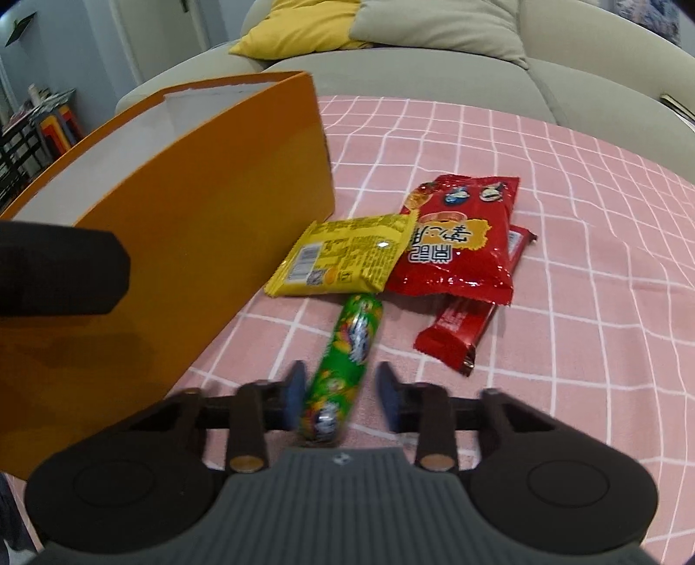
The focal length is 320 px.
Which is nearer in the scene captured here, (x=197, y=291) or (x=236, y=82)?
(x=197, y=291)

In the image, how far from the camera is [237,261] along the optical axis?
7.43 inches

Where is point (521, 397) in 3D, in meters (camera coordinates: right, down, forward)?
(0.095, 0.055, 0.146)

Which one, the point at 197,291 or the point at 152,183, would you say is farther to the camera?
the point at 197,291

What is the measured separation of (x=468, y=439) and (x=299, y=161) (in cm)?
18.6

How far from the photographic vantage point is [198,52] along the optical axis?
2028 mm

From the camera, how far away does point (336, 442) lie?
0.148 metres

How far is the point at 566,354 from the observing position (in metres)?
0.155

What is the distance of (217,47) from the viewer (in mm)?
802

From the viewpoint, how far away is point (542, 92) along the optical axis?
0.461 m

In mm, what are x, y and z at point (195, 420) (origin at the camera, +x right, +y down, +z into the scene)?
(-36, 32, 71)

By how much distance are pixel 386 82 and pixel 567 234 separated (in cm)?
41.5

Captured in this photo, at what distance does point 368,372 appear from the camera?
170 millimetres

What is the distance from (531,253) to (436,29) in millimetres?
705

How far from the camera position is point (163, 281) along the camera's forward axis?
0.147 metres

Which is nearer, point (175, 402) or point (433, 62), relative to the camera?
point (175, 402)

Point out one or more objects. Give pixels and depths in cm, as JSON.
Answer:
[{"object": "red bar", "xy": [461, 335], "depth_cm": 16.2}, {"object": "yellow packet", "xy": [343, 257], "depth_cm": 19.1}, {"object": "red bag", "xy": [461, 244], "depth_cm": 17.4}, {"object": "green tube", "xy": [343, 361], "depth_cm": 15.5}]

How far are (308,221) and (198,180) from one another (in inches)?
3.97
